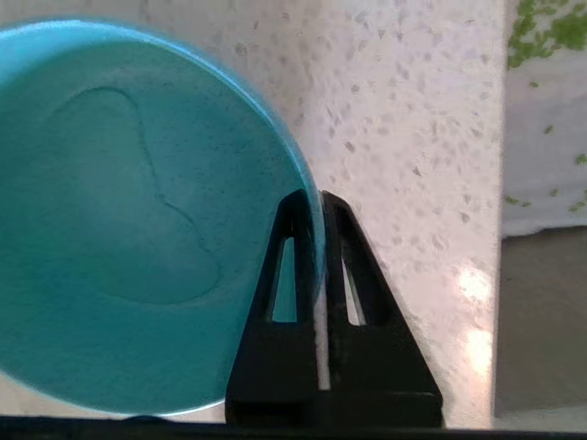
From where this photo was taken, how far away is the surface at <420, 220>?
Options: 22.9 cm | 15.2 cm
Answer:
15.2 cm
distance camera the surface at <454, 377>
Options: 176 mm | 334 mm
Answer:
176 mm
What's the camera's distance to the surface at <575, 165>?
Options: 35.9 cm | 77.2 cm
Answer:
35.9 cm
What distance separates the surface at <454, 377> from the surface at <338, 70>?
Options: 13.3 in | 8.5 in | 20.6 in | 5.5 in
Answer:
5.5 in
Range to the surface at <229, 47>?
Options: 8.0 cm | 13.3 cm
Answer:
13.3 cm
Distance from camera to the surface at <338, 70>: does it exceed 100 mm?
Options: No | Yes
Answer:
Yes
